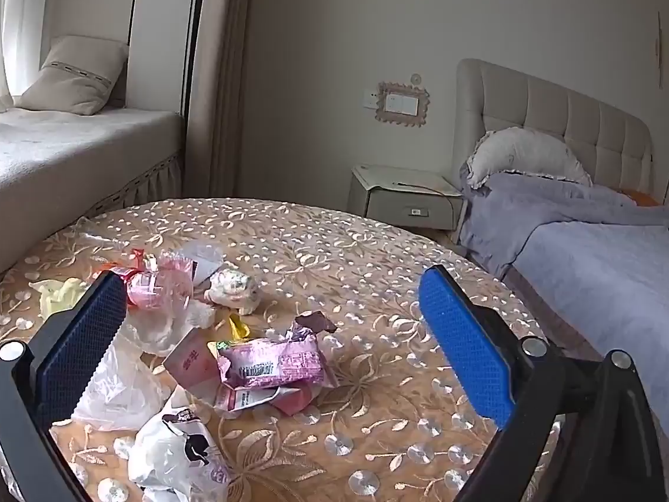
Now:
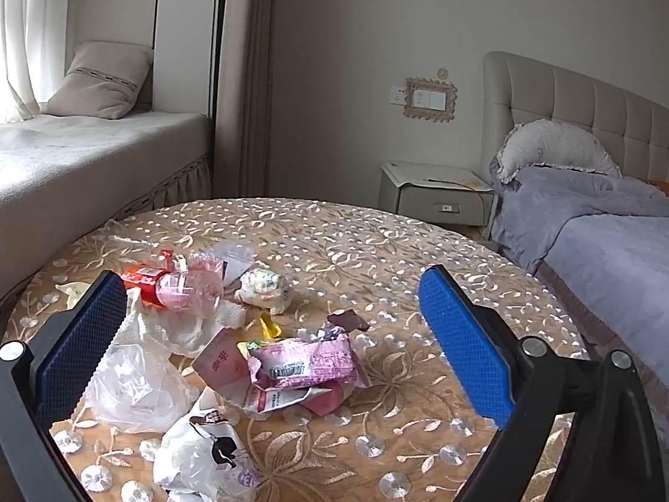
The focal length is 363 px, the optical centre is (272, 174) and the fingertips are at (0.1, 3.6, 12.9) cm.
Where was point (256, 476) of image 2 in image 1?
[228, 474]
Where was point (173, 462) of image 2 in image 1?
[147, 460]
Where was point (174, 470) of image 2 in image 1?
[148, 467]
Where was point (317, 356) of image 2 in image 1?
[285, 357]
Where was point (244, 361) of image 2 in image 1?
[214, 360]
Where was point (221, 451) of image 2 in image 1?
[194, 448]
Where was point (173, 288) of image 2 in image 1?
[144, 287]
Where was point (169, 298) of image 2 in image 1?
[140, 297]
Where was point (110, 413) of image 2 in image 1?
[84, 411]
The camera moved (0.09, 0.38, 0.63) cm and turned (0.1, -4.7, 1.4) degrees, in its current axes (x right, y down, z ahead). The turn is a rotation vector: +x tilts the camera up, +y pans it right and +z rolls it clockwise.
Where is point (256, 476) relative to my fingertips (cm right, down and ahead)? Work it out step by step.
Same point in image 1: (228, 474)
Lens distortion: too large to triangulate
Depth by eye ≈ 17.8 cm
Right of the camera ≈ -1.1 cm
Down from the camera ≈ 20.1 cm
Offset = (right, down, depth) - fingertips = (-1.1, 20.1, 17.8) - (0.1, 3.6, 12.9) = (-1.2, 16.5, 4.9) cm
Would the fingertips close on that exact spot? no
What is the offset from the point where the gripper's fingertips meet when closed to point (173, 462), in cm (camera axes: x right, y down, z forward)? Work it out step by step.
Same point in image 1: (147, 460)
Lens distortion: too large to triangulate
Depth by eye ≈ 16.7 cm
Right of the camera ≈ -6.2 cm
Down from the camera ≈ 18.1 cm
Offset = (right, down, depth) - fingertips = (-6.2, 18.1, 16.7) - (0.1, 3.6, 12.9) = (-6.3, 14.5, 3.8) cm
Would the fingertips close on that exact spot? no
